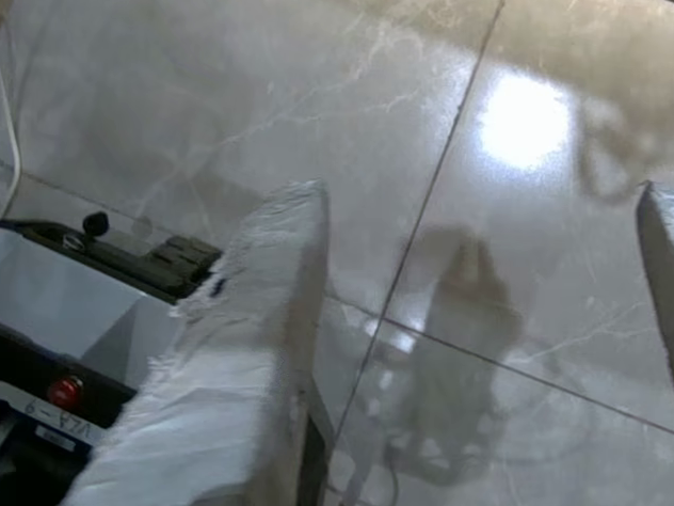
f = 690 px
1. What's the range from the camera to pixel [426, 448], in inches?
It's roughly 32.3 inches from the lens.
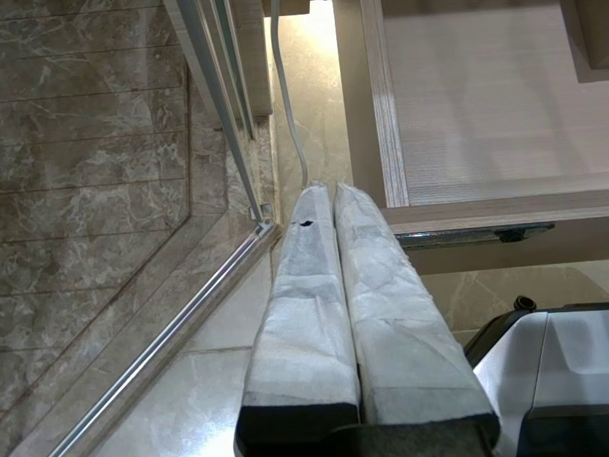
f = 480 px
2. What's the range from the camera to pixel [505, 390], in inches?
It's roughly 18.0 inches from the lens.
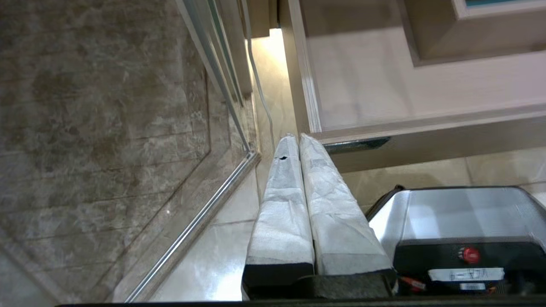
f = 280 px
3. What's the range from the camera to pixel [511, 59], in inches?
It's roughly 22.1 inches from the lens.
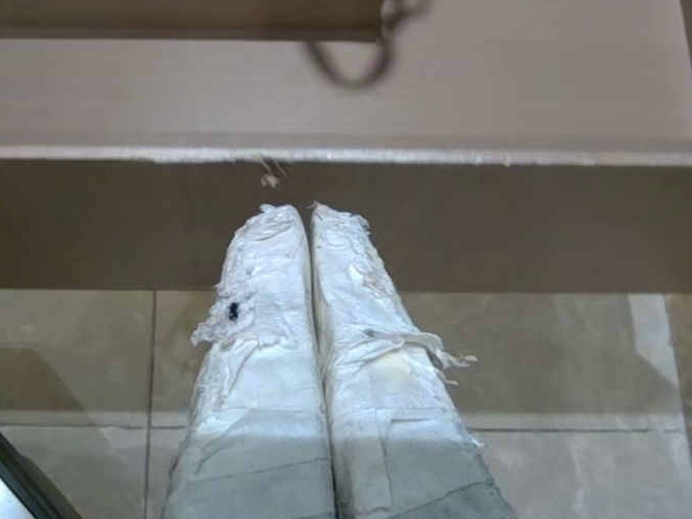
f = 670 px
4. What's the range from the camera to pixel [132, 70], in inches?
It's roughly 19.4 inches from the lens.
